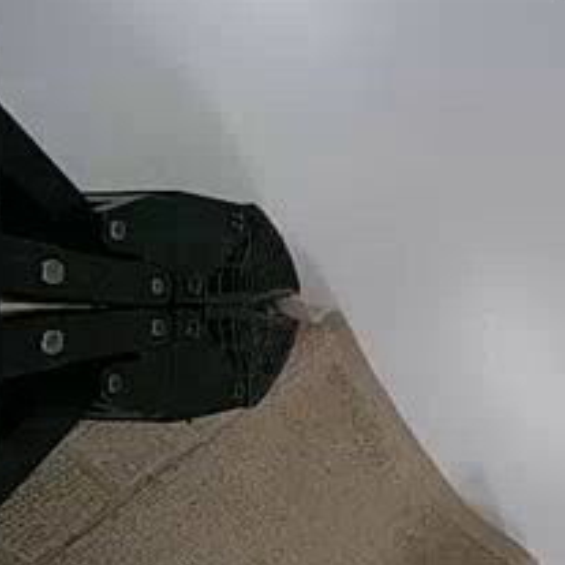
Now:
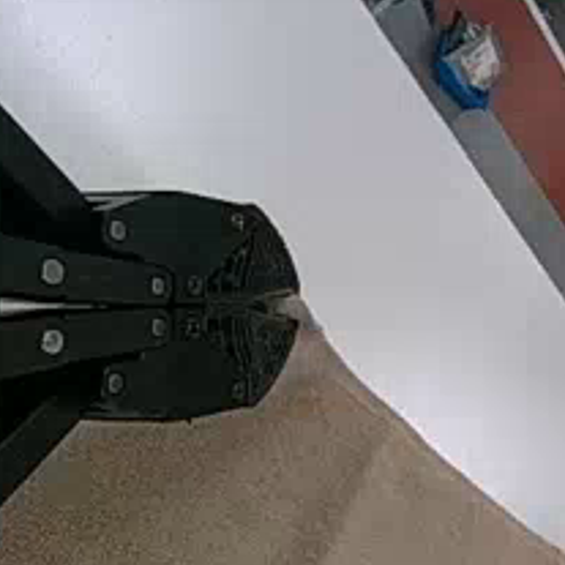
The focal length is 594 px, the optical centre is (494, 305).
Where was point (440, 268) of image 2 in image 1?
[533, 232]
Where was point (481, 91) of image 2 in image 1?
out of view
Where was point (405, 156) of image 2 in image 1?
[520, 76]
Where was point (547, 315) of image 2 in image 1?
out of view
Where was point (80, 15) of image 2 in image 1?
out of view
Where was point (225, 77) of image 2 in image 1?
out of view
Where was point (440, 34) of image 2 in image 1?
out of view
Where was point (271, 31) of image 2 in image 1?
out of view
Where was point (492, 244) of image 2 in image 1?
out of view
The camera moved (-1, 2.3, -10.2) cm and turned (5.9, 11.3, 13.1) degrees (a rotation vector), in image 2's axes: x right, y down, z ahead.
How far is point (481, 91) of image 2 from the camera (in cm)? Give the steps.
In image 1: out of view, so can't triangulate
Depth by eye ≈ 201.4 cm
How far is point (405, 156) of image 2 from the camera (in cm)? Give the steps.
In image 1: (520, 76)
Lens distortion: small
Without the rotation = (520, 76) rotated by (-5.9, -11.3, -13.1) degrees = (359, 153)
Parallax in x = 359 - 405 = -46 px
Pixels from centre = 359 - 494 = -135 px
Depth = (focal length · move right - pixels from centre · move ahead) / parallax = (594 · (-1) - (-135) · (-10.2)) / (-46) = (-594 - 1377) / (-46) = -1971 / (-46) = 42.8 cm
